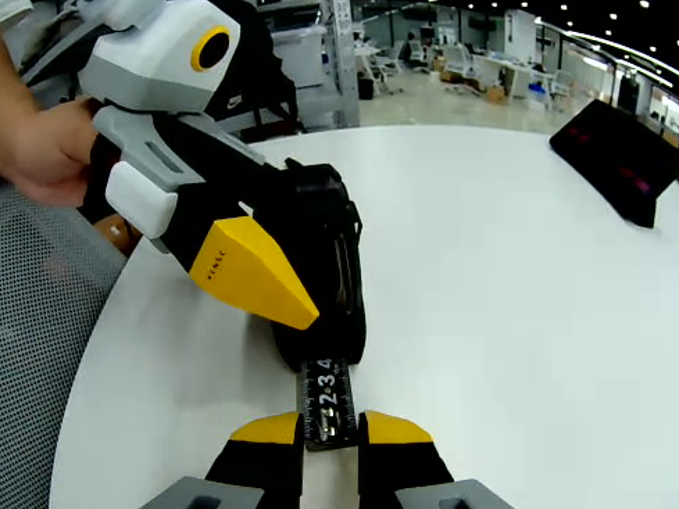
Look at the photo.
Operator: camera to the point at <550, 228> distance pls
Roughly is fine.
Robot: I'd estimate 22 centimetres.
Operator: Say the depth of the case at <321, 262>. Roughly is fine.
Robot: Roughly 13 centimetres from the viewpoint.
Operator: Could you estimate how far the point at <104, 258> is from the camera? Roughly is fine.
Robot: Looks like 23 centimetres.
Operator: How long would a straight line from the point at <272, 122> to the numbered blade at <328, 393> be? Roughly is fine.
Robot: Looks like 97 centimetres.
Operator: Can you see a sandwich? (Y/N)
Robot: N.
